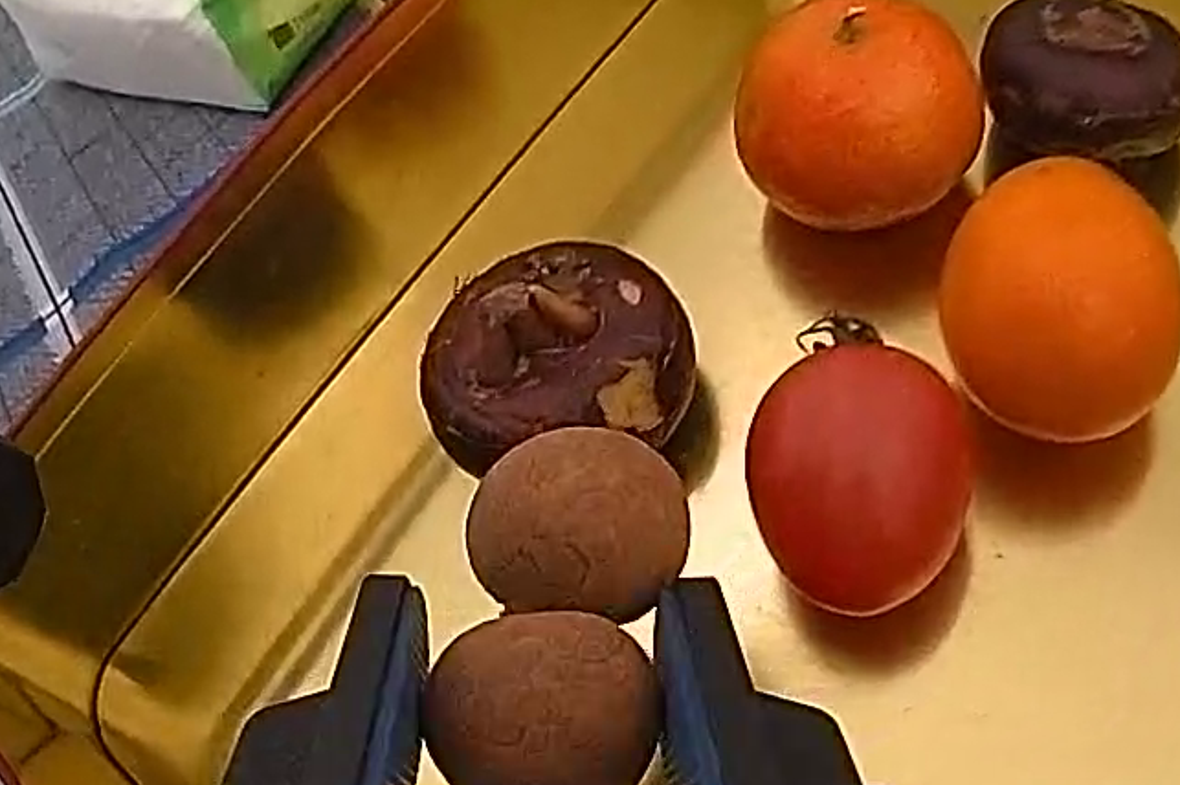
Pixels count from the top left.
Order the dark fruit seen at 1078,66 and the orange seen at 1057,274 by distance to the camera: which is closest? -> The orange.
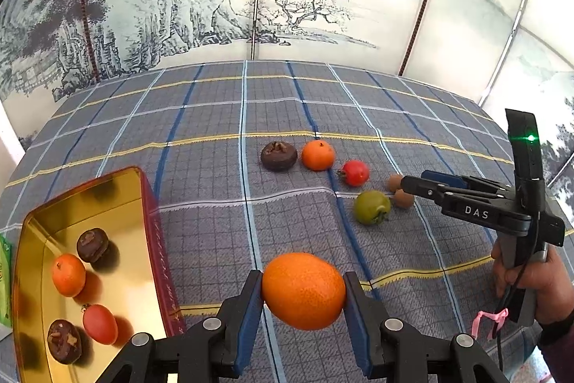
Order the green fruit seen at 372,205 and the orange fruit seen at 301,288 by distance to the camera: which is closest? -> The orange fruit.
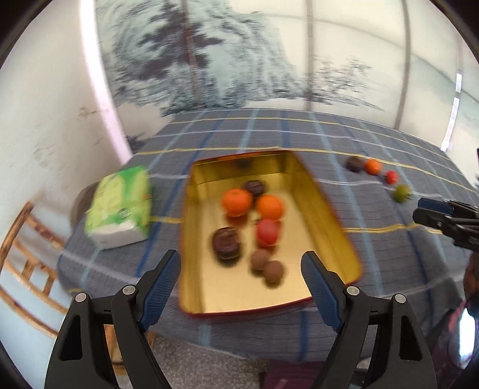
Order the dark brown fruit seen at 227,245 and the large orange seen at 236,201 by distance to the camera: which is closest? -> The dark brown fruit.
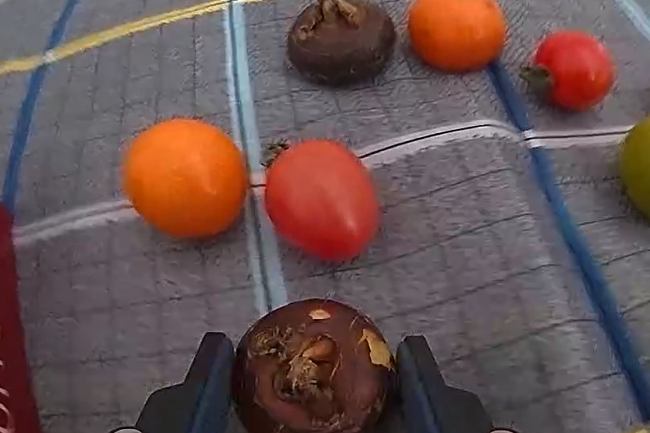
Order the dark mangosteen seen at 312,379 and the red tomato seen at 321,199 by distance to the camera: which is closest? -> The dark mangosteen.
